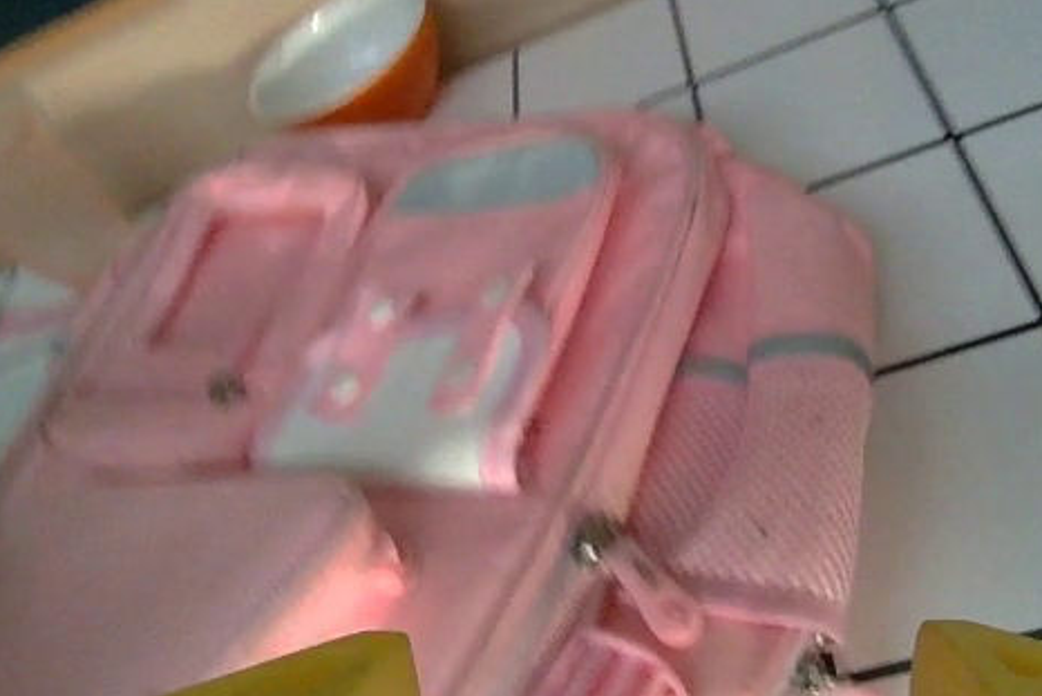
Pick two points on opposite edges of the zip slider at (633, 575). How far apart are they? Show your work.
True span ≈ 4.4 cm
Edge pixels: (579, 525), (698, 637)
Span in the image = √((698 − 579)² + (637 − 525)²) = 163 px
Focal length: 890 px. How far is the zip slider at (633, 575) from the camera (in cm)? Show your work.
Depth = focal length × true span / span in the image = 890 × 4.4 / 163 = 24.0 cm
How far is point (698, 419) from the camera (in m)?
0.277
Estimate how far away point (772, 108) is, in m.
0.415
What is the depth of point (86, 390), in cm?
38.3
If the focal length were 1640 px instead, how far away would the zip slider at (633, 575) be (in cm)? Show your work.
Depth = focal length × true span / span in the image = 1640 × 4.4 / 163 = 44.3 cm
